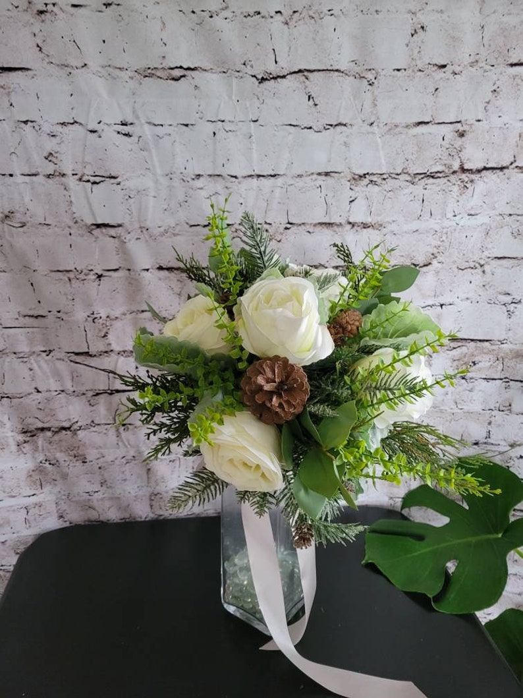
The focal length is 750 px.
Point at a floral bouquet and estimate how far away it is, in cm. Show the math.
Pixel: (294, 381)
Opposite edges: (149, 308), (489, 487)
Size in pixels = √((489 − 149)² + (487 − 308)²) = 384 px
True size ≈ 34.5 cm
Distance from the camera = focal length × true size ÷ size in pixels = 750 × 34.5 ÷ 384 = 67.4 cm
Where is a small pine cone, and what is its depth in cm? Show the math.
Pixel: (275, 389)
Opposite edges: (244, 374), (304, 405)
Size in pixels = √((304 − 244)² + (405 − 374)²) = 68 px
True size ≈ 5.7 cm
Distance from the camera = focal length × true size ÷ size in pixels = 750 × 5.7 ÷ 68 = 62.9 cm
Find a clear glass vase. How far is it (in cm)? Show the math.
Pixel: (241, 567)
Opposite edges: (230, 486), (269, 633)
Size in pixels = √((269 − 230)² + (633 − 486)²) = 152 px
True size ≈ 16.5 cm
Distance from the camera = focal length × true size ÷ size in pixels = 750 × 16.5 ÷ 152 = 81.4 cm
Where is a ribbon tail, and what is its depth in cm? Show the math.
Pixel: (307, 596)
Opposite edges: (276, 649), (313, 544)
Size in pixels = √((313 − 276)² + (649 − 544)²) = 111 px
True size ≈ 11.7 cm
Distance from the camera = focal length × true size ÷ size in pixels = 750 × 11.7 ÷ 111 = 79.1 cm
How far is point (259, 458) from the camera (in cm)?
63.9
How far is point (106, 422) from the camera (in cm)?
93.8
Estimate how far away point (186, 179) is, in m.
0.831
